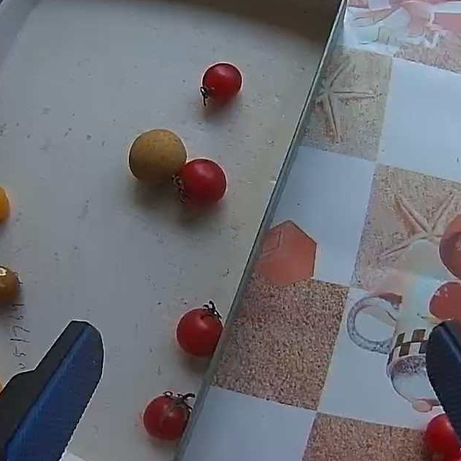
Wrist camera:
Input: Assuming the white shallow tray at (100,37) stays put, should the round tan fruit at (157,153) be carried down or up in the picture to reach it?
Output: up
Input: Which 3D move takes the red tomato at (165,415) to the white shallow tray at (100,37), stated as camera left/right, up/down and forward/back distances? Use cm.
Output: left 5.4 centimeters, then up 19.7 centimeters, then forward 5.9 centimeters
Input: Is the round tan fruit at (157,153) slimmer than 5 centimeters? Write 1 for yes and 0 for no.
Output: 1
